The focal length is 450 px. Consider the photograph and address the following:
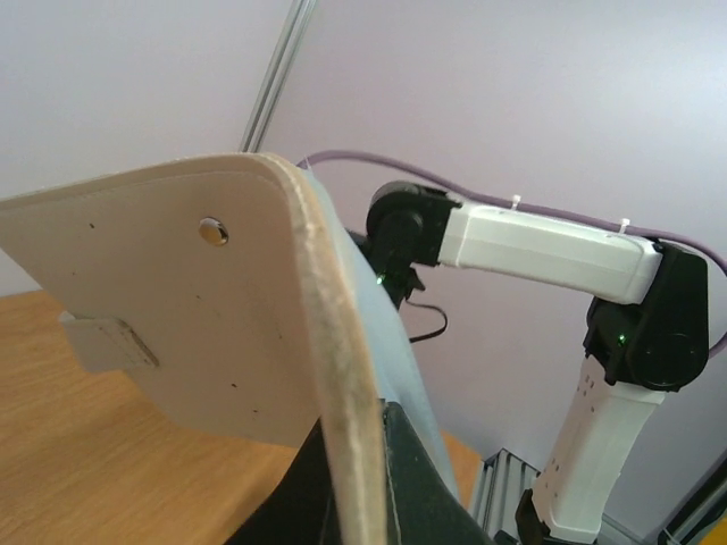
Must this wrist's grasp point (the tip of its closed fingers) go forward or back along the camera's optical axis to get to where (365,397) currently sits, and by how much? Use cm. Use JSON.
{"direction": "back", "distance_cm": 2.0}

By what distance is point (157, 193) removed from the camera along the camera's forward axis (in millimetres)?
112

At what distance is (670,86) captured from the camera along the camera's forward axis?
0.636m

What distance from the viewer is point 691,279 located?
35.6 cm

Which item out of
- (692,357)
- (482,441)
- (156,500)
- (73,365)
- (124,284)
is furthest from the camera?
(482,441)

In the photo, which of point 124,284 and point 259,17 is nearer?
point 124,284

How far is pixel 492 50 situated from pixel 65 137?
2.121ft

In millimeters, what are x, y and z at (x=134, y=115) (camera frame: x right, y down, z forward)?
(-339, -232, 663)

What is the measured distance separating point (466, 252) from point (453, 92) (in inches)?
18.74

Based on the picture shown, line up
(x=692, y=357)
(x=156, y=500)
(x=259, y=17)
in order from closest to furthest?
(x=692, y=357)
(x=156, y=500)
(x=259, y=17)

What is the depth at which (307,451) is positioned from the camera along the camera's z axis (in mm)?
71

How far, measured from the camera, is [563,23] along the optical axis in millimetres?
669

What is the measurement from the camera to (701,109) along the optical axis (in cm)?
62.8

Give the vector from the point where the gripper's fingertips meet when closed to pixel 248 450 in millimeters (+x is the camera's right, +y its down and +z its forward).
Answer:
(-146, 201, 478)

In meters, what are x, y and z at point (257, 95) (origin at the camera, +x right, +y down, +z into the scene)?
(-0.201, -0.340, 0.867)

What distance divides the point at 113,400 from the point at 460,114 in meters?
0.672

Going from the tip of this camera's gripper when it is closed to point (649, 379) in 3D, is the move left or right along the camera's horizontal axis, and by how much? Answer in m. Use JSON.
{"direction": "right", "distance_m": 0.251}

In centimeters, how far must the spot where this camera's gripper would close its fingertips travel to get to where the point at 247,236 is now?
5.2

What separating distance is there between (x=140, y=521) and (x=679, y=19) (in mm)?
917

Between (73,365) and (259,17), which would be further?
(259,17)

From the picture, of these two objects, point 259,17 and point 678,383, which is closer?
point 678,383

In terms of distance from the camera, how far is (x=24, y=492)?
415mm

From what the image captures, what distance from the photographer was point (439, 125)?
0.770 meters

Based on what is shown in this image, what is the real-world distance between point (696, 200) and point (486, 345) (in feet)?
1.286

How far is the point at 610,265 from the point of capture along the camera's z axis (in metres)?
0.372

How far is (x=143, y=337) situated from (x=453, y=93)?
2.349 ft

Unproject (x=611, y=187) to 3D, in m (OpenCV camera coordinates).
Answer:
(0.390, -0.126, 0.684)
